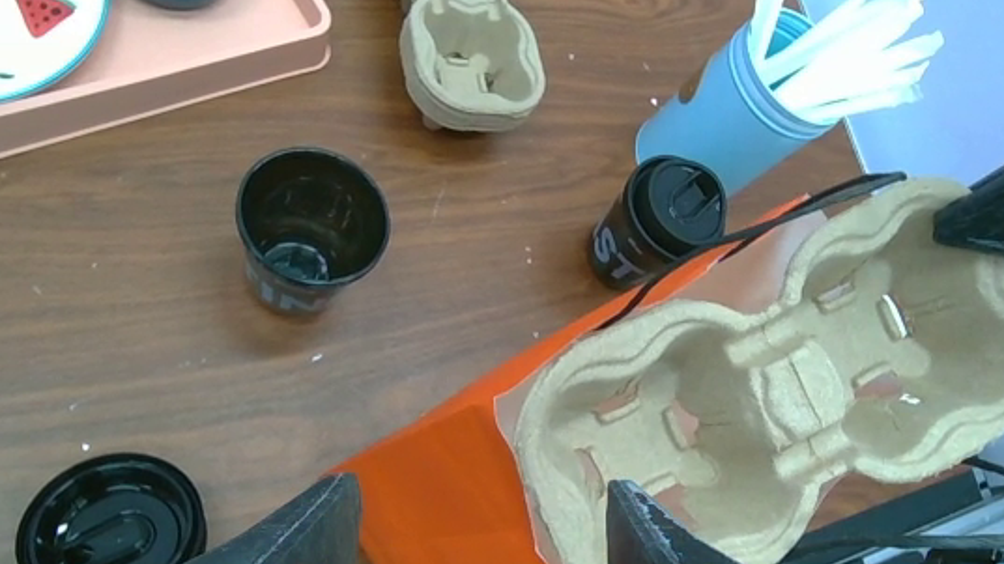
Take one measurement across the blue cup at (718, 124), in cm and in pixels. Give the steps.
True span ≈ 9.8 cm
Opposite edges: (685, 84), (759, 174)
Apparent span = sqrt((759 - 685)^2 + (174 - 84)^2) = 117 px
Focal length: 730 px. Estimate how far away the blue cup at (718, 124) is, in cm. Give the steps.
Distance = focal length * true span / apparent span = 730 * 9.8 / 117 = 61.1 cm
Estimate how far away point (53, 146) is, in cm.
47.1
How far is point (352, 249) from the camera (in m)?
0.49
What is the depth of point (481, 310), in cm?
57.1
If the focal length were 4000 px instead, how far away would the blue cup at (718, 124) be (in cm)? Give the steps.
Distance = focal length * true span / apparent span = 4000 * 9.8 / 117 = 335.0 cm
